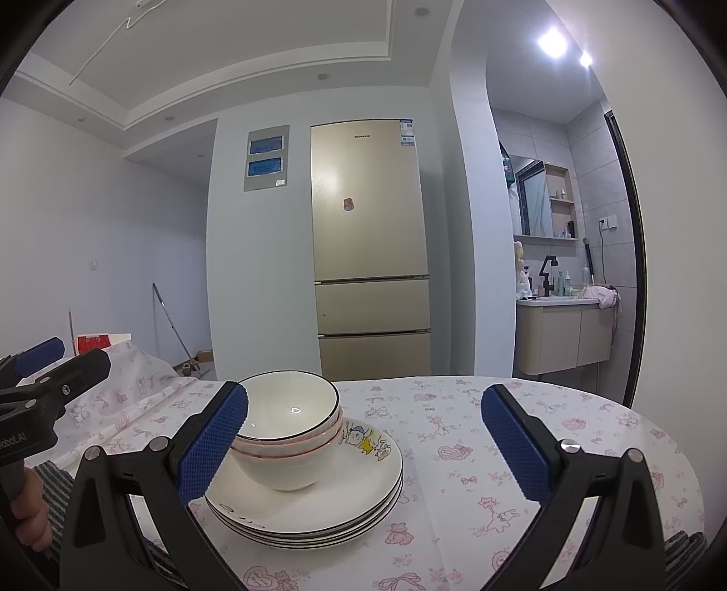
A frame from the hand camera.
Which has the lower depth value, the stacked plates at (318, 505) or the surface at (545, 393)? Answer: stacked plates at (318, 505)
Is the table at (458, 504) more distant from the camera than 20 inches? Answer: nope
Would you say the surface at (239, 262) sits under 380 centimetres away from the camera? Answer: yep
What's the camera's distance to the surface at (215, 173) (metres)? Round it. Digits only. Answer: 1.76
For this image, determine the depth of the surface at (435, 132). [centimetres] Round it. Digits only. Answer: 169
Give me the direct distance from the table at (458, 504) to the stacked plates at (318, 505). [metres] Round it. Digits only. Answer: 0.14
